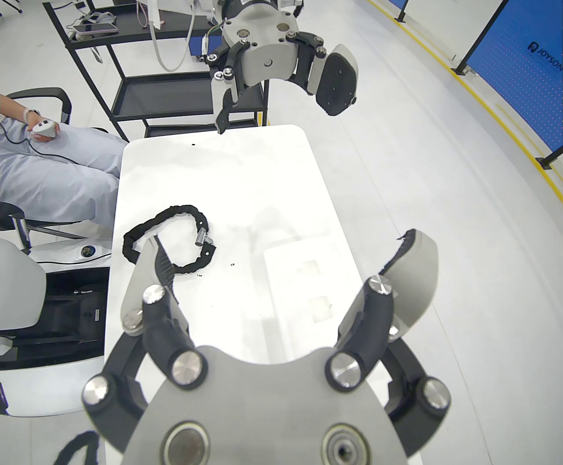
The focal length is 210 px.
Is pixel (437, 293) out past 0.5 m from the camera? True or false? true
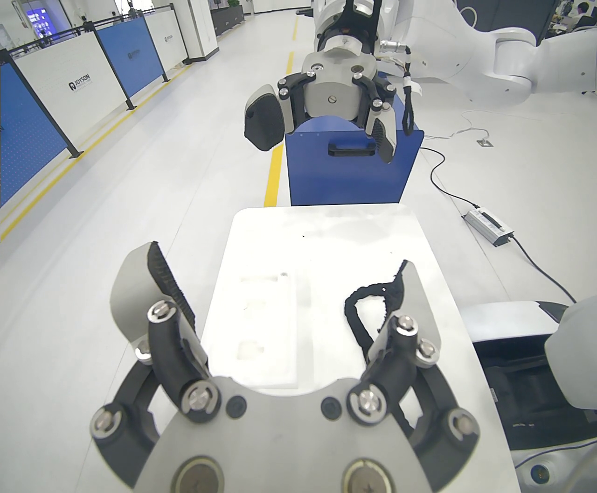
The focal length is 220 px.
Is pixel (346, 280) out past 0.26 m from the camera? True or false? true
